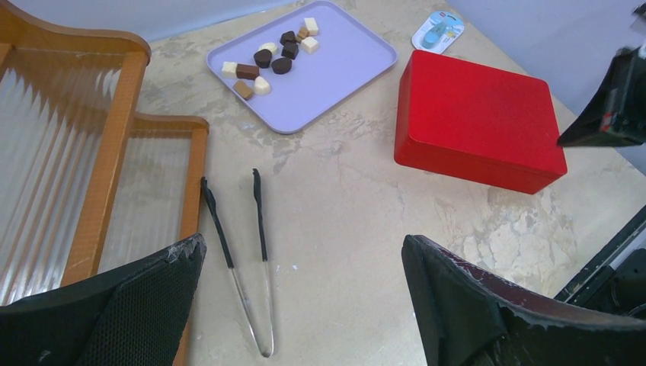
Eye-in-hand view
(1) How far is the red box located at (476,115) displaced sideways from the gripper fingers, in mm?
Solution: right by 237
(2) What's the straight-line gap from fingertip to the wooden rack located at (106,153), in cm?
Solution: 24
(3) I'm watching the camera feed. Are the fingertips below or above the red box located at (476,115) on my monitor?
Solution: below
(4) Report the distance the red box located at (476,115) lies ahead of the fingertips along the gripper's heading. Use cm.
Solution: 34
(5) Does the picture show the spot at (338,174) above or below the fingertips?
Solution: above
